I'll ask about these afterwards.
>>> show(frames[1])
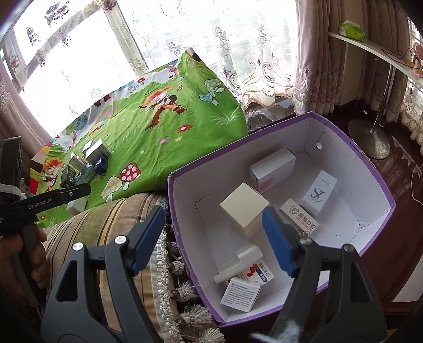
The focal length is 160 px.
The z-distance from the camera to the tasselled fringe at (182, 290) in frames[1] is 5.2 inches.
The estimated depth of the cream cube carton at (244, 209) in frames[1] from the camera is 8.3 inches.
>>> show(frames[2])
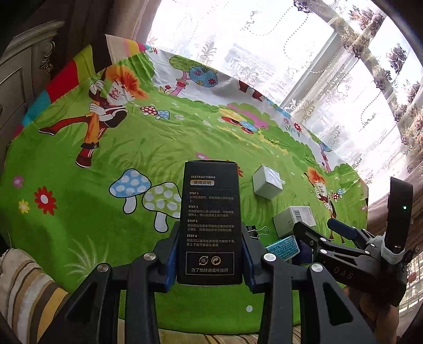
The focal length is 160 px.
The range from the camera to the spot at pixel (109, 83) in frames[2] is 9.5 inches.
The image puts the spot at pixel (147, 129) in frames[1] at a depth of 15.0 inches.
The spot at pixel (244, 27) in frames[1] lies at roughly 23.9 inches from the camera.
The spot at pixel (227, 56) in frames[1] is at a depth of 27.4 inches.
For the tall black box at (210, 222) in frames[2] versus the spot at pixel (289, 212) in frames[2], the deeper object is the spot at pixel (289, 212) in frames[2].
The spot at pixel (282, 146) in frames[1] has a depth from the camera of 12.0 inches.
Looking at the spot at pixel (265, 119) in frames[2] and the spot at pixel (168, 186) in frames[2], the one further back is the spot at pixel (265, 119) in frames[2].
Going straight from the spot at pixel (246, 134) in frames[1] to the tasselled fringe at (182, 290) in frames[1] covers 10.4 inches.
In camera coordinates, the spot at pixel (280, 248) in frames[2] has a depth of 7.5 inches.
